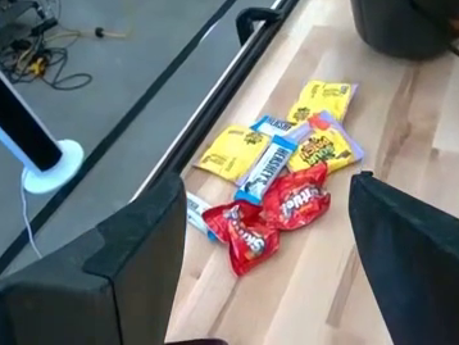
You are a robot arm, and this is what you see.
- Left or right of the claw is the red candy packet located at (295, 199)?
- right
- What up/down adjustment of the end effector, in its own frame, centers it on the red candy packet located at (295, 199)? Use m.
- down 0.176 metres
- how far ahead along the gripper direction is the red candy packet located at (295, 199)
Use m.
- 0.290 metres
